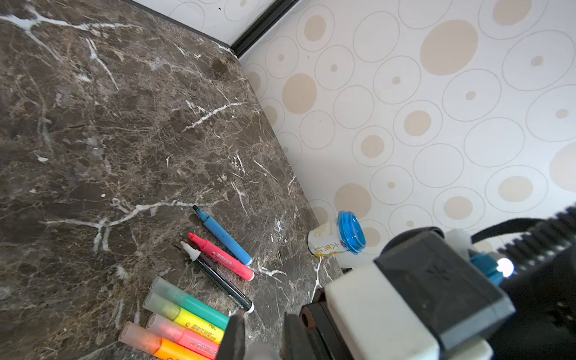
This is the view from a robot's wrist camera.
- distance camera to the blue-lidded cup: 54.2 cm
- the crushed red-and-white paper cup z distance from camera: Crushed red-and-white paper cup not visible
